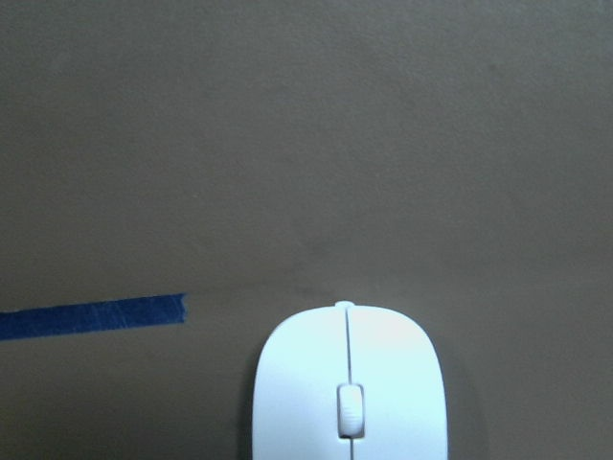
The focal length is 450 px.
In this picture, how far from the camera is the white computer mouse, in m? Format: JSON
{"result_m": 0.124}
